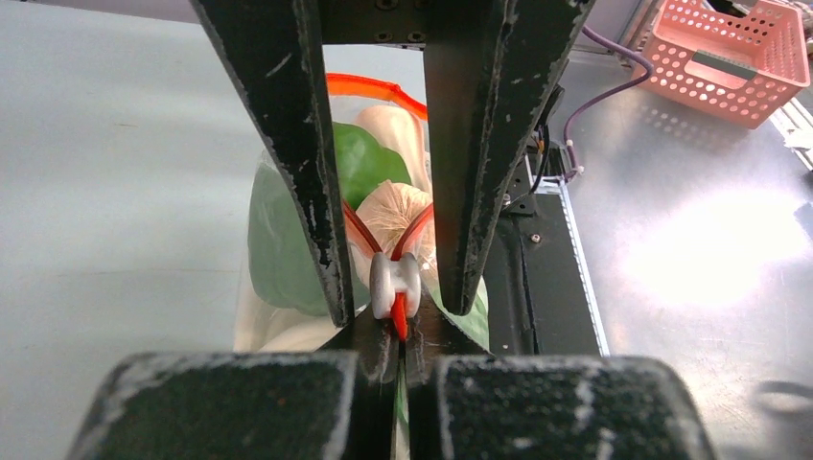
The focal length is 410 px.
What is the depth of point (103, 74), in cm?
53.6
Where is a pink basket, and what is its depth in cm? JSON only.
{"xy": [730, 61], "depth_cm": 55.9}
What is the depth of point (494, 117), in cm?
7.6
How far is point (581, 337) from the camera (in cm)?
37.9
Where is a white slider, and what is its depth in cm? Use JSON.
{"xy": [393, 275], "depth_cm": 10.2}
